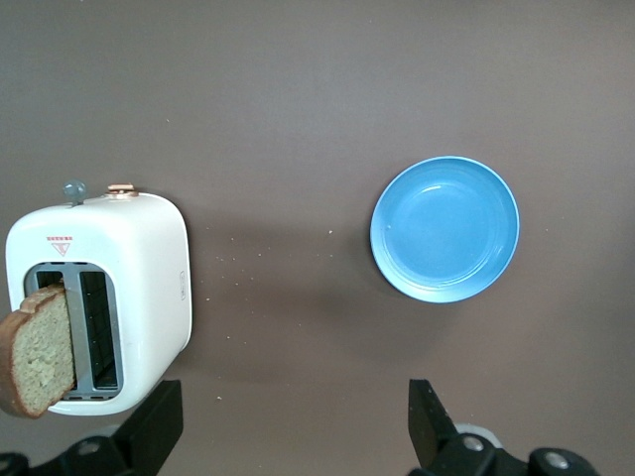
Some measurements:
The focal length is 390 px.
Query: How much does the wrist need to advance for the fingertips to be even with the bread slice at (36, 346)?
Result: The bread slice at (36, 346): 17.4 cm.
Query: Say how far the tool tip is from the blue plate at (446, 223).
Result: Looks like 41.6 cm.
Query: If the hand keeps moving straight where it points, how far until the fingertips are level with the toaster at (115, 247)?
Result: 20.5 cm.
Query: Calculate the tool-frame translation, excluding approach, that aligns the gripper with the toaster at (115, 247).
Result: Move the gripper 18.6 cm left and 3.9 cm up.
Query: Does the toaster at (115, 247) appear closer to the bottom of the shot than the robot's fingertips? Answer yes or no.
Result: No.
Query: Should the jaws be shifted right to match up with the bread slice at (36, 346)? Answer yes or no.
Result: No.
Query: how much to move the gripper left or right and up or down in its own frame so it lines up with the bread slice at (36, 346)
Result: It's 24.6 cm left and 4.7 cm down.
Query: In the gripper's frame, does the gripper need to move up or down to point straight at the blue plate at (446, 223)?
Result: Go up.
